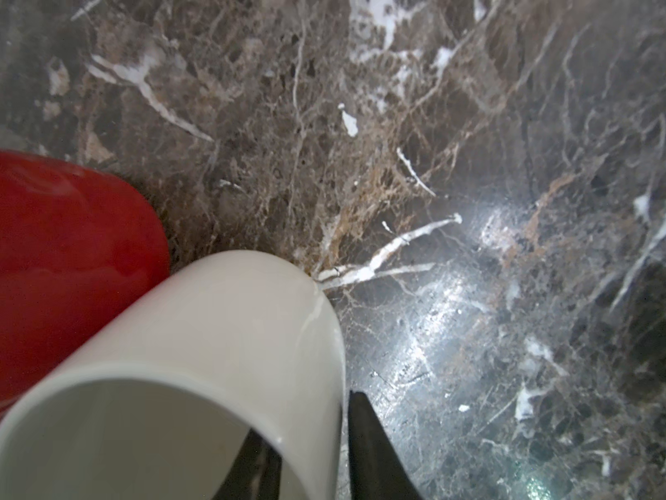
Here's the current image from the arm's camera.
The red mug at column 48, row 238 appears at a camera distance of 7.7 cm.
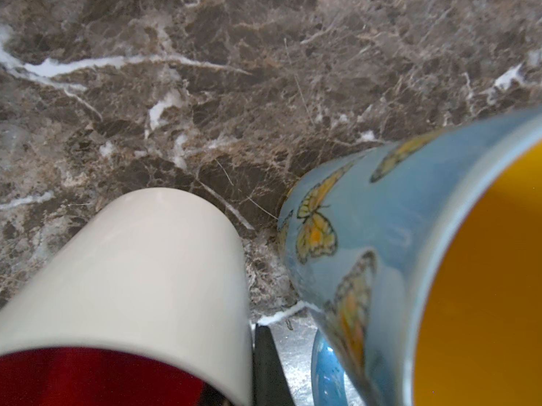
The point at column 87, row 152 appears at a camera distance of 13.3 cm.
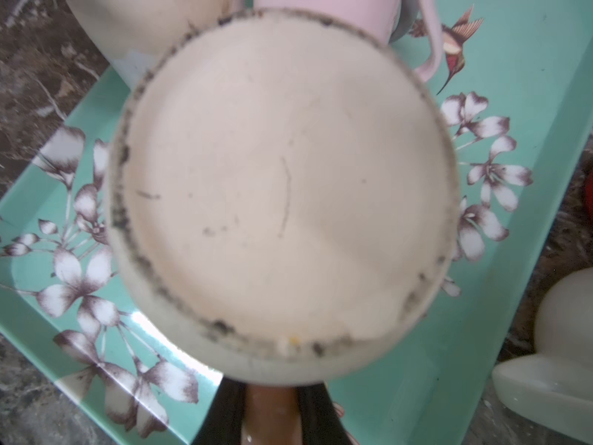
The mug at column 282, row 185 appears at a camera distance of 4.8 cm.
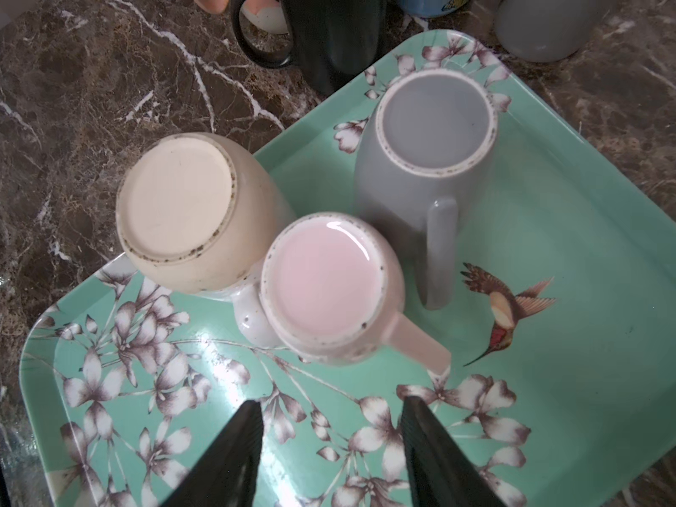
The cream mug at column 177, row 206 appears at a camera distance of 14.2 cm.
